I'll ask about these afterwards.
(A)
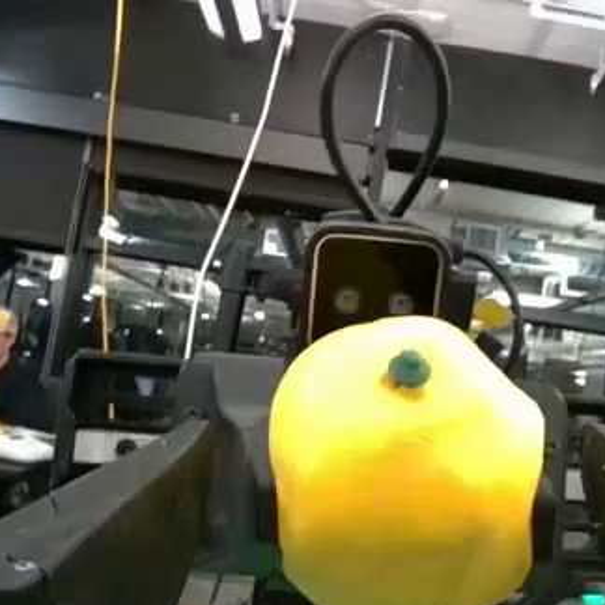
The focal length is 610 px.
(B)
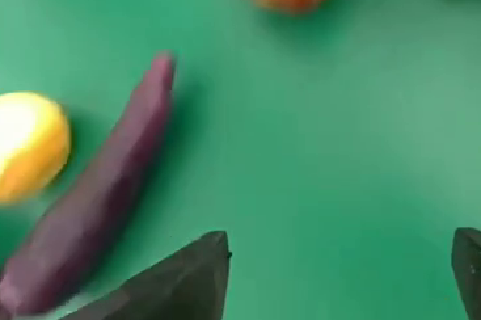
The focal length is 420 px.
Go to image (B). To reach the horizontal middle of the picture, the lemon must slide right.
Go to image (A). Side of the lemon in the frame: right.
